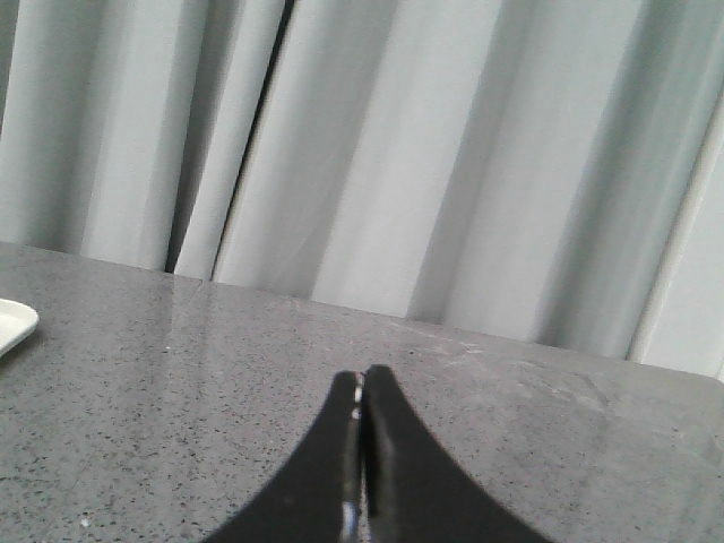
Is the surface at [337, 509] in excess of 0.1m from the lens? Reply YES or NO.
NO

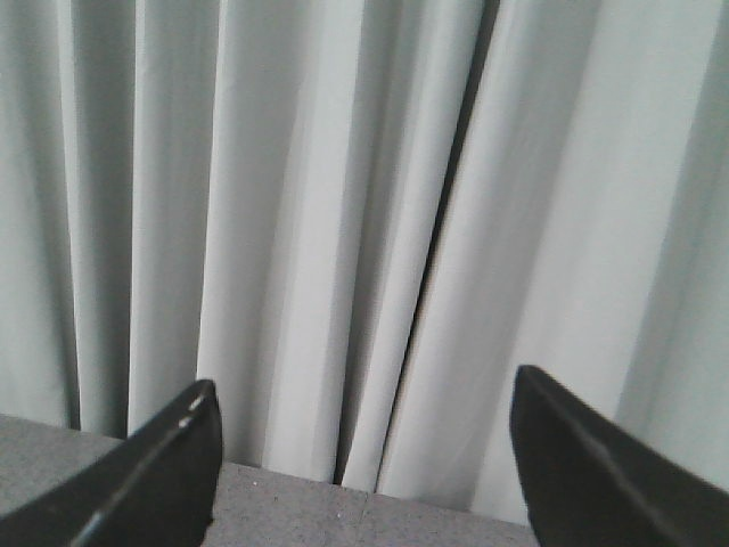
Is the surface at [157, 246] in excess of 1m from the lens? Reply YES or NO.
NO

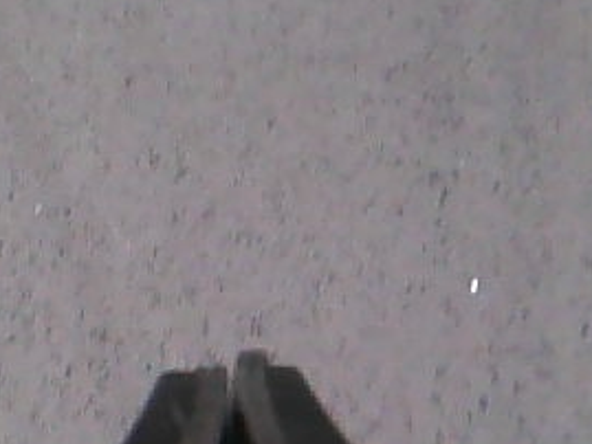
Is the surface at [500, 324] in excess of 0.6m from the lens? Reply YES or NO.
NO

